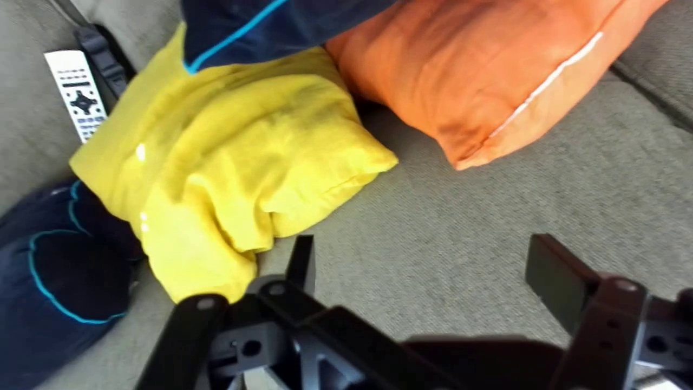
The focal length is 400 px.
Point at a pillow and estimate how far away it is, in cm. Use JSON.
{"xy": [231, 150], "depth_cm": 44.5}
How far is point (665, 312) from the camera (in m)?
0.112
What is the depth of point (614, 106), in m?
0.411
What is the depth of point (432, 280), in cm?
41.1
